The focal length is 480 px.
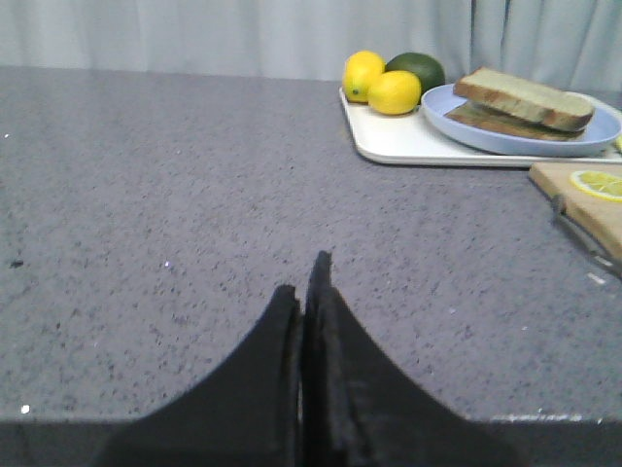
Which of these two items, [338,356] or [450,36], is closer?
[338,356]

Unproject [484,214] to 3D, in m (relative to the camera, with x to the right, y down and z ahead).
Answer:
(0.150, 0.002, 0.415)

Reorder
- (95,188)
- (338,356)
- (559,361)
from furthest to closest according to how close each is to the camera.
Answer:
(95,188)
(559,361)
(338,356)

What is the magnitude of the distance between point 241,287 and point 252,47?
21.40 inches

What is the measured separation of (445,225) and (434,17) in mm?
492

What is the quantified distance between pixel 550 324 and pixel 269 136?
14.05 inches

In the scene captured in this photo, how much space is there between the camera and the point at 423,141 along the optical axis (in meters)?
0.558

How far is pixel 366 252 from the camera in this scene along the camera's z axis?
356 millimetres

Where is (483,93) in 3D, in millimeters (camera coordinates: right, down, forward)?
(190, -131, 531)

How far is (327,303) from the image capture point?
0.110 m

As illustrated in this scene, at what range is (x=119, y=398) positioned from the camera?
238mm

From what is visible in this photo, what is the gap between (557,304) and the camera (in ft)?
1.039

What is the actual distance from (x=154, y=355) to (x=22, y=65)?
0.686m

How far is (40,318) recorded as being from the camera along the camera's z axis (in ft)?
0.929

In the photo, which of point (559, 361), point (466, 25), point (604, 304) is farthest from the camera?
point (466, 25)

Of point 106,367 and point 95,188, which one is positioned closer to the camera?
point 106,367

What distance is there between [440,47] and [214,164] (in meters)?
0.490

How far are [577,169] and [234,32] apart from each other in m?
0.526

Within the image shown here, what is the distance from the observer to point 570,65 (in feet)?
2.620

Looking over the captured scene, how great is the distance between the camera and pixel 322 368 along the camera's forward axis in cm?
9.3

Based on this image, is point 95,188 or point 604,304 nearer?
point 604,304

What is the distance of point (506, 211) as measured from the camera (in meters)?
0.423

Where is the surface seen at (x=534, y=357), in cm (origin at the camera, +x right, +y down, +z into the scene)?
(12.7, 8.3, 27.5)
